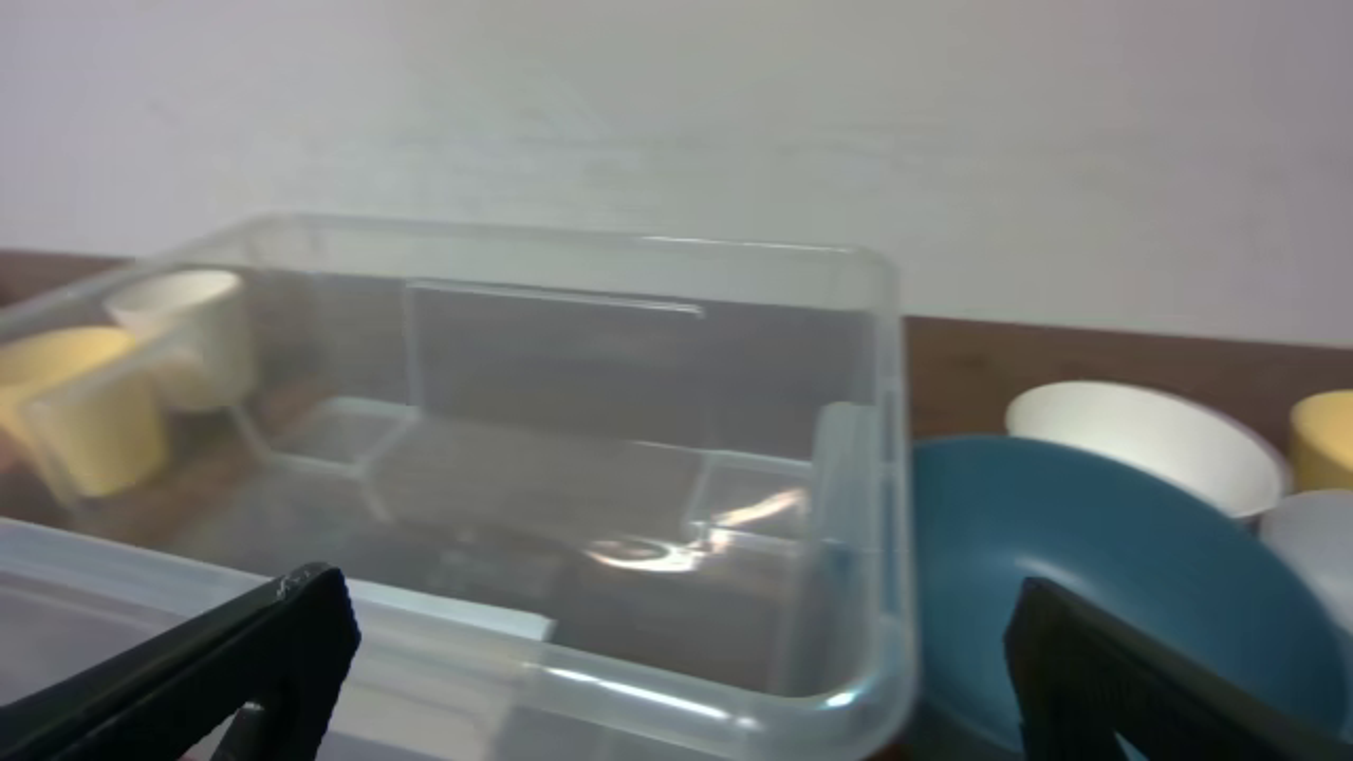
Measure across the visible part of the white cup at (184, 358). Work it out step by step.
Actual size ≈ 7.6 cm
Opposite edges: (170, 275), (193, 410)
Size in pixels = √((193 - 170)² + (410 - 275)²) = 137 px
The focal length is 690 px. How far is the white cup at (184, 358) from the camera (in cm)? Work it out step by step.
Distance from the camera = focal length × actual size / size in pixels = 690 × 7.6 / 137 = 38.3 cm
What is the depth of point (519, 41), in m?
0.558
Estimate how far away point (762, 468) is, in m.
0.399
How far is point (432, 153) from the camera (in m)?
0.625
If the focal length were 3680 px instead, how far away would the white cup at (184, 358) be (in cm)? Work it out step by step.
Distance from the camera = focal length × actual size / size in pixels = 3680 × 7.6 / 137 = 204.1 cm
